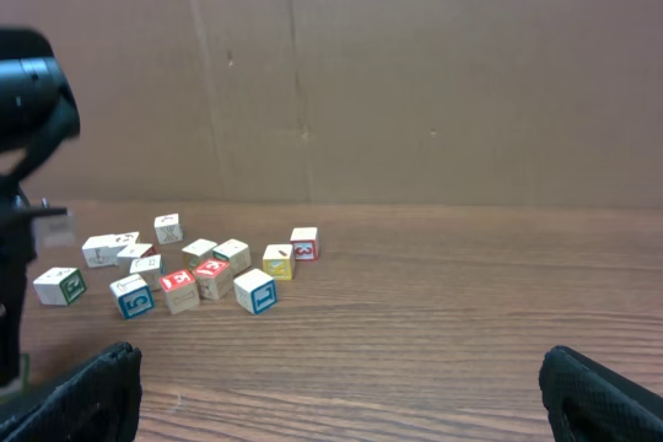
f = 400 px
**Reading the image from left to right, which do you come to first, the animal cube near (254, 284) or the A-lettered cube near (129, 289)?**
the A-lettered cube

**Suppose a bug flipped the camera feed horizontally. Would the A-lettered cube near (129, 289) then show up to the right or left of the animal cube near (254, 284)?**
right

